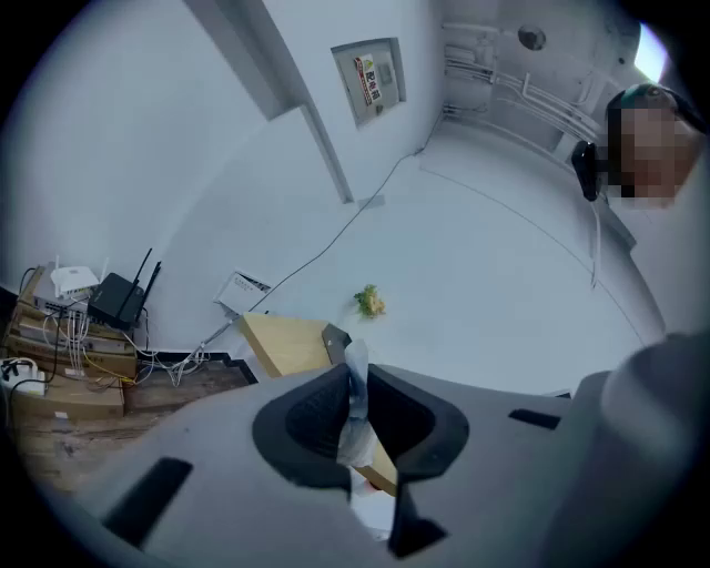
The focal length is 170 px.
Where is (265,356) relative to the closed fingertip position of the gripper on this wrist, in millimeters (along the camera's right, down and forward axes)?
(-226, 127, 251)

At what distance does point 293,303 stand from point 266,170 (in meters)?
0.773

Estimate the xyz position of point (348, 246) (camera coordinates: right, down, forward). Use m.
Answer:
(-0.042, -0.237, 1.089)

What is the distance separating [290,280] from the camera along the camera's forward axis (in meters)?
1.107

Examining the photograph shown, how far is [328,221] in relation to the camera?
1.088 meters

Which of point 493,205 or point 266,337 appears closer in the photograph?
point 266,337

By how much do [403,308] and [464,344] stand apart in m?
0.375

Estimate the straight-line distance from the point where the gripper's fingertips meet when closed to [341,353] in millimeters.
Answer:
598

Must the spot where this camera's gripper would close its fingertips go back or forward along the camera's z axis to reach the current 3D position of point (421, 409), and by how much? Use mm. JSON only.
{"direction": "back", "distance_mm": 57}

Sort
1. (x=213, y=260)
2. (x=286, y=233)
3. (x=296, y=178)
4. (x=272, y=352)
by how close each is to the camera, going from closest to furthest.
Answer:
(x=272, y=352) → (x=213, y=260) → (x=296, y=178) → (x=286, y=233)

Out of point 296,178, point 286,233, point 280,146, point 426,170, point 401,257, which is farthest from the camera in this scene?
point 426,170

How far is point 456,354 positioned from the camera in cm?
74.4

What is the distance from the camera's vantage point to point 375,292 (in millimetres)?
875

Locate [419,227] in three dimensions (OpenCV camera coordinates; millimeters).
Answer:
(419, -356, 1021)

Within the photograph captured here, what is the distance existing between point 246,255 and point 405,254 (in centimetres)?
89.0

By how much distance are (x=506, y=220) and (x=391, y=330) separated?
3.535 feet

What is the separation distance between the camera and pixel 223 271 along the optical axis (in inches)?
27.89

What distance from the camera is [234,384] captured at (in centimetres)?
87.6

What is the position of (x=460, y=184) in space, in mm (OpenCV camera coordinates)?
(805, -749, 1047)

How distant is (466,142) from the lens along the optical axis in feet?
3.602

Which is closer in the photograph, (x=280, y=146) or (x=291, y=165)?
(x=280, y=146)

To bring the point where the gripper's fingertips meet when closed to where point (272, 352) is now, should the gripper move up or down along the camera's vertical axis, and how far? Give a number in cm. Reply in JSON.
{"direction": "down", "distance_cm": 12.4}

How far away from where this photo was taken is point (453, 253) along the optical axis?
91.2 cm

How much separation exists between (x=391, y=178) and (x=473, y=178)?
0.667 meters

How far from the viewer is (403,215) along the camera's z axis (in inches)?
42.35

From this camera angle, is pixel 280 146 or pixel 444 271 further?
pixel 444 271

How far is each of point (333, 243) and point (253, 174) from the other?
648 millimetres
